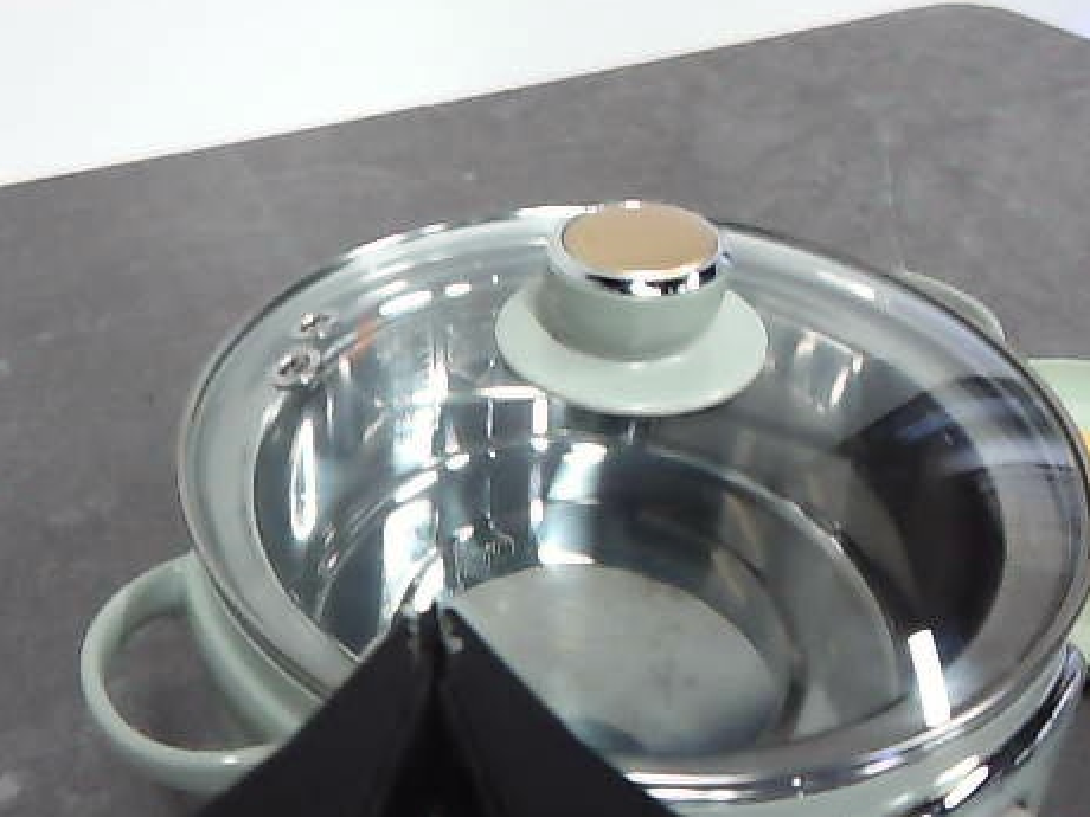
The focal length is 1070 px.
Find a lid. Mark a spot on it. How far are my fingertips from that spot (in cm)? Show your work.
Where the fingertips would meet: pixel (441, 686), depth ~ 12.3 cm
Lid: pixel (776, 534), depth ~ 37.4 cm
Ahead = object depth - fingertip depth = 37.4 - 12.3 = 25.1 cm
Right of the fingertips ~ 11.8 cm
Down from the fingertips ~ 0.7 cm
Total distance = sqrt(ahead**2 + right**2 + down**2) = sqrt(25.1**2 + 11.8**2 + 0.7**2) = 27.7 cm
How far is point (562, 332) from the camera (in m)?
0.276
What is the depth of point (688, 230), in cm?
26.9
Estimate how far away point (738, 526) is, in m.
0.378
